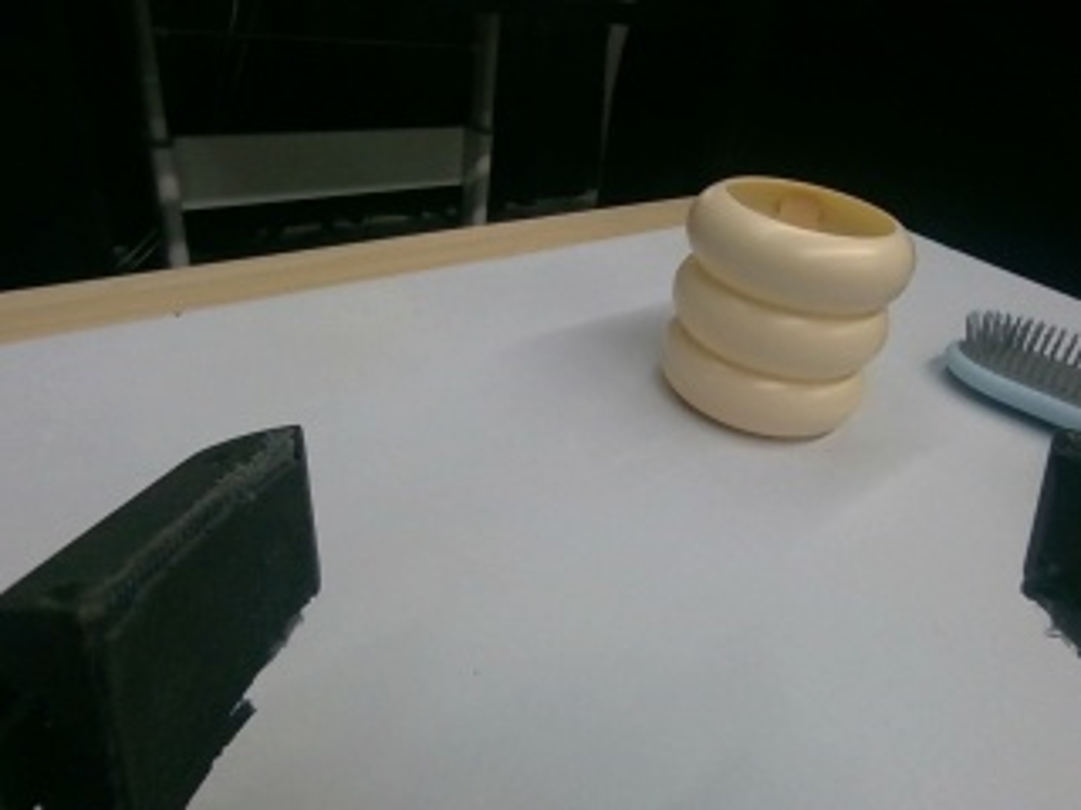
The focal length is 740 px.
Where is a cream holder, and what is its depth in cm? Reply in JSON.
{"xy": [795, 271], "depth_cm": 29.9}
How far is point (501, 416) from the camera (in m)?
0.33
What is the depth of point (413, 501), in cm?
27.7
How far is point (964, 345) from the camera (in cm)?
43.2
